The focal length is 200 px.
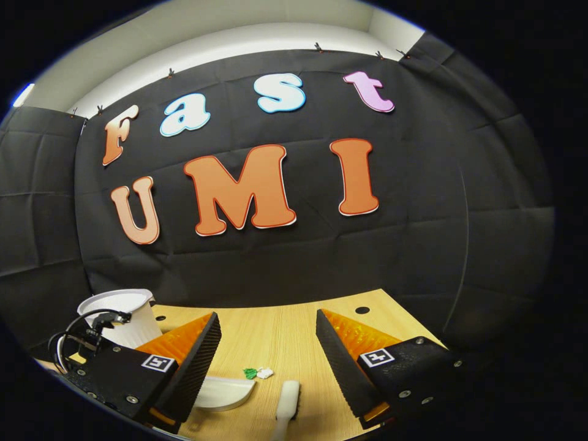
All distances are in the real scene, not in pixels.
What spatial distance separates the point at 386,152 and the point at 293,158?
14.07 inches

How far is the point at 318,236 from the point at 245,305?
416mm

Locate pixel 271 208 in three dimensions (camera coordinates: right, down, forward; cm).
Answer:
(-7.0, -4.3, 61.2)

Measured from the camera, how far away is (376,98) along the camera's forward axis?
2.054ft

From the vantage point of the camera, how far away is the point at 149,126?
54.4cm

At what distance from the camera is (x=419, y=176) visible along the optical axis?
646 millimetres

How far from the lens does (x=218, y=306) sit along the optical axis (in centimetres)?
67.9

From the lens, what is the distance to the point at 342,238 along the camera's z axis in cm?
64.6

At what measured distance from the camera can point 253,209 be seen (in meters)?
0.61

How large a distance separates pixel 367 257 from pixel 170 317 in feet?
2.69

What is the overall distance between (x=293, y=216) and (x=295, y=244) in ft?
0.35

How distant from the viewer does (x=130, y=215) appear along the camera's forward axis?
581mm

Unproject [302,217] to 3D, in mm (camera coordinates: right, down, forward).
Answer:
(27, -12, 626)

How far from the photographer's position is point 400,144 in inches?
25.12

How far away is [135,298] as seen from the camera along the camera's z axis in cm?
38.2

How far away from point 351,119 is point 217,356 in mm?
978

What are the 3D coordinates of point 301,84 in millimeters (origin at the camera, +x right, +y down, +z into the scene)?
(61, -609, 597)

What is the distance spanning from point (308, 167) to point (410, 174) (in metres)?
0.41
